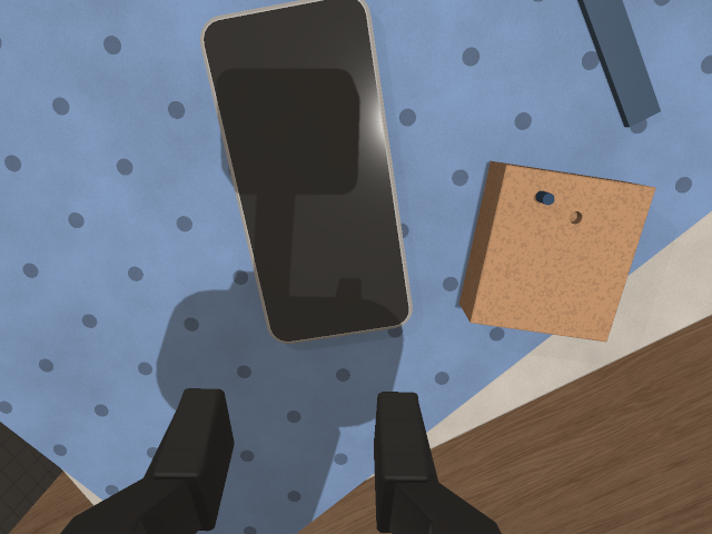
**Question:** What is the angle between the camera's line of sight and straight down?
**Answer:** Roughly 16 degrees.

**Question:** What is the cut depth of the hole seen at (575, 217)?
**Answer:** Roughly 0.4 centimetres.

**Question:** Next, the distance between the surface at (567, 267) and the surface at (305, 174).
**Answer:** Roughly 11.8 centimetres.

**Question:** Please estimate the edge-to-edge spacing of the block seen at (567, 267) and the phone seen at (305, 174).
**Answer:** Roughly 2.3 centimetres.

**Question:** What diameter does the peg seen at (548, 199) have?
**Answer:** Roughly 0.5 centimetres.

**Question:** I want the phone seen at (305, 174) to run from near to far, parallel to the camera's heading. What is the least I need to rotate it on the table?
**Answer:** Roughly 11 degrees.

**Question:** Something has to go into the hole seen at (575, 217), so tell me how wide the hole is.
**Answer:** Roughly 0.5 centimetres.

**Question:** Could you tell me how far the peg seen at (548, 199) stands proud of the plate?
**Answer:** Roughly 0.8 centimetres.

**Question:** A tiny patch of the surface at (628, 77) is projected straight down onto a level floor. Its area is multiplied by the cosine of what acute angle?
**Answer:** Roughly 0 degrees.

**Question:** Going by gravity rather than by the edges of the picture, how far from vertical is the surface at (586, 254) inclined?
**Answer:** Roughly 90 degrees.

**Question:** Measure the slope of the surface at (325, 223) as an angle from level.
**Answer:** Roughly 0 degrees.

